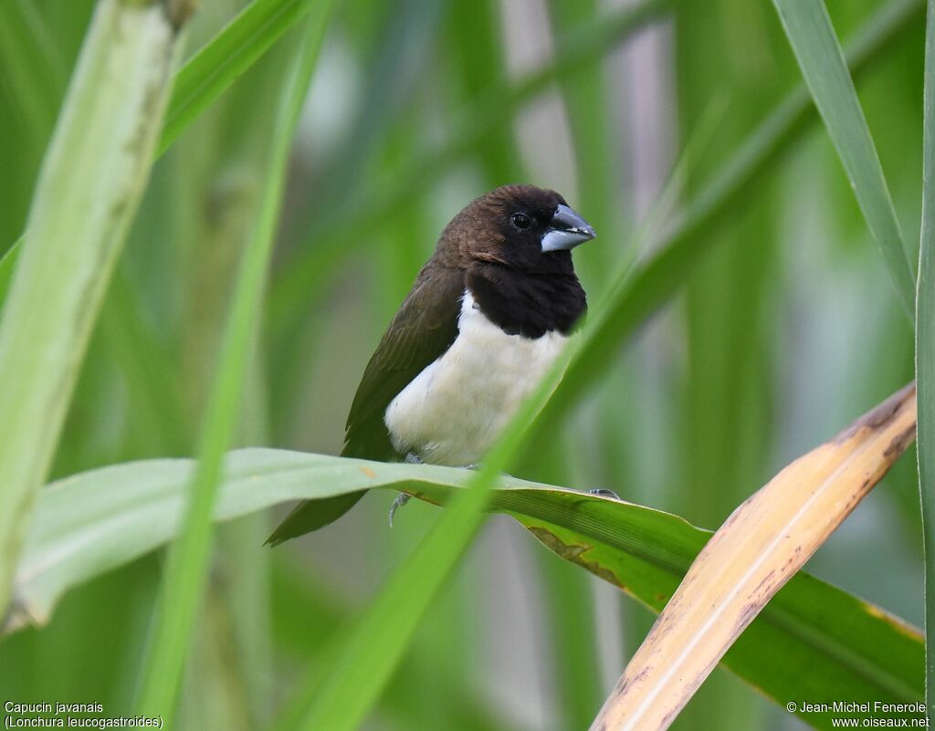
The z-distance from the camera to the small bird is 36.8 cm.
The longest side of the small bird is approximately 10.0 cm.
